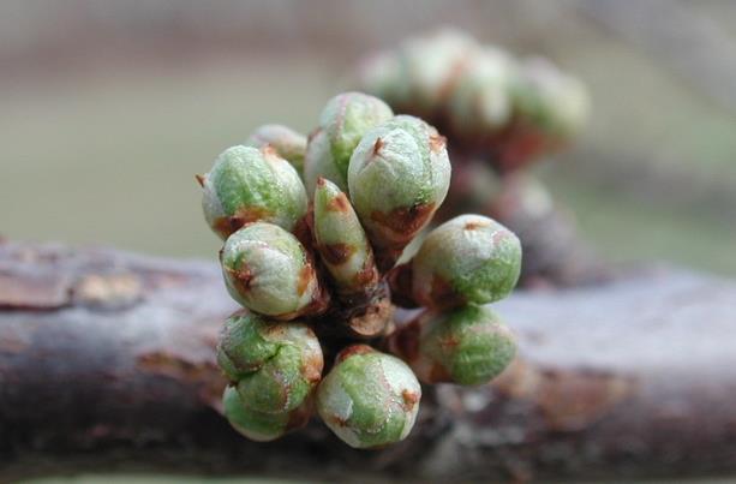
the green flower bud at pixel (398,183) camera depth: 2 in
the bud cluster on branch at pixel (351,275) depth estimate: 2 in
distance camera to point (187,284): 3 in
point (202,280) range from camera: 3 in
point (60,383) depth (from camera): 3 in
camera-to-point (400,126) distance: 2 in
